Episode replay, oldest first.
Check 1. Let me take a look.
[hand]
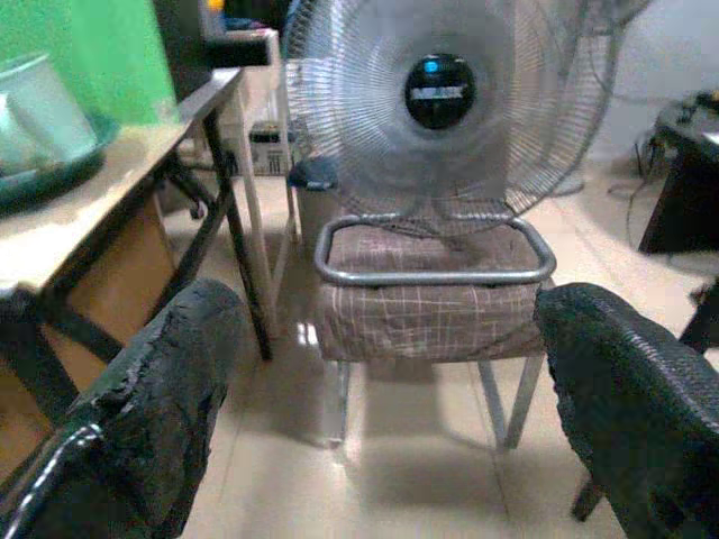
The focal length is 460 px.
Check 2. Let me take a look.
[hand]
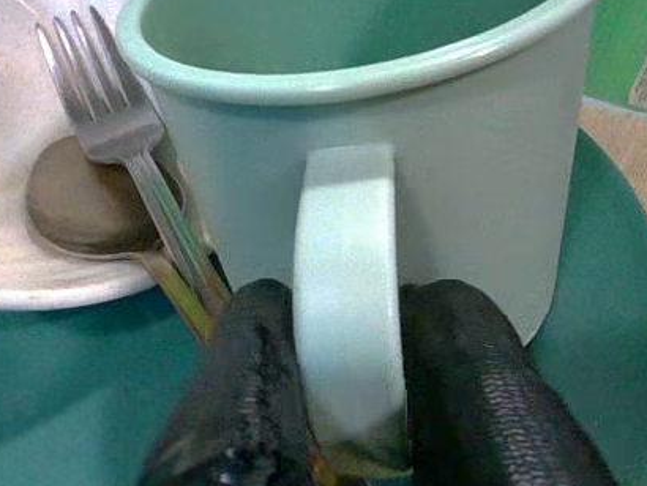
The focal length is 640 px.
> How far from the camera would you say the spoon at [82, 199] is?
171 millimetres
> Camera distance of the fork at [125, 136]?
174 millimetres
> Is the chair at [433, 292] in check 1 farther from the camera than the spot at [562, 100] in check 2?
Yes
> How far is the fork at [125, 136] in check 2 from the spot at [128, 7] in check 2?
58 millimetres
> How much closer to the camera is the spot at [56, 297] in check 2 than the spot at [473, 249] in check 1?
638 millimetres
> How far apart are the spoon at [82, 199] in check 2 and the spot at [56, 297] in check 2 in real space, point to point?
35 millimetres
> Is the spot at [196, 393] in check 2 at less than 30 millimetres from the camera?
No
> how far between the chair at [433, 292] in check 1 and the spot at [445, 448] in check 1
383 millimetres
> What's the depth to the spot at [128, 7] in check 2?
121 millimetres
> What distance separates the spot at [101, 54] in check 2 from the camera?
188 millimetres
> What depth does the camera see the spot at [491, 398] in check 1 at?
985 millimetres
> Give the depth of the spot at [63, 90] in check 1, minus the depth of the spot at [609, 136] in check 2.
157 millimetres
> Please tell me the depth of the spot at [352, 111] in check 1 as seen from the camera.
635 millimetres
